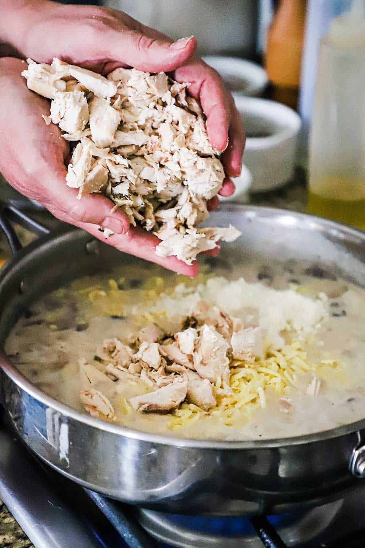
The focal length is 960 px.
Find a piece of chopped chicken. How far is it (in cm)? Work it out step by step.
Location: (193, 241)
Endpoints: (156, 249), (240, 233)
Apparent size = sqrt((240 - 156)**2 + (249 - 233)**2) = 86 px
Actual size ~ 5.4 cm
Distance from the camera = focal length * actual size / apparent size = 960 * 5.4 / 86 = 60.3 cm
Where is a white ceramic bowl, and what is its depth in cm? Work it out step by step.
Location: (266, 144)
Endpoints: (265, 190), (268, 101)
Apparent size = sqrt((268 - 265)**2 + (190 - 101)**2) = 89 px
Actual size ~ 8.1 cm
Distance from the camera = focal length * actual size / apparent size = 960 * 8.1 / 89 = 87.4 cm
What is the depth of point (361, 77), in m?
0.795
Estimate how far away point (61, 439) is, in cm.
52.6
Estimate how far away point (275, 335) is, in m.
0.650
